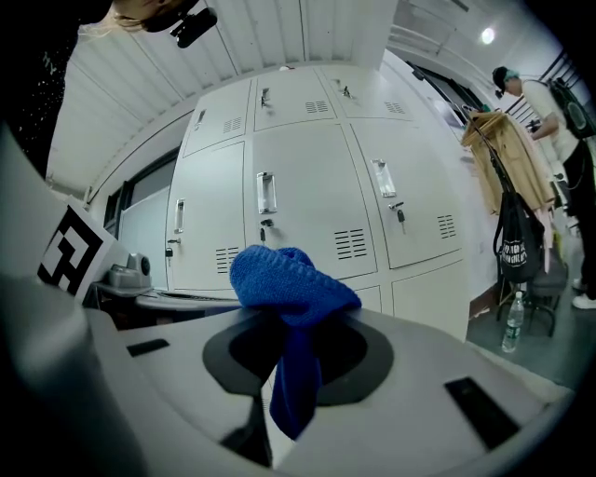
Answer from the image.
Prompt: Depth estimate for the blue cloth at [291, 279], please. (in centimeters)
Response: 8.4 centimeters

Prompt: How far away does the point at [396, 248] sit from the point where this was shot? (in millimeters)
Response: 296 millimeters

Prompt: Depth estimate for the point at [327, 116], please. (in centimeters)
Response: 36.6 centimeters

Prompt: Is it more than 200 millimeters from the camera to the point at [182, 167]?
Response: yes

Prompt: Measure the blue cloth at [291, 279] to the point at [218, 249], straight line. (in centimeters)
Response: 33.0 centimeters

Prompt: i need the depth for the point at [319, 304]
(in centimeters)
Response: 7.8 centimeters

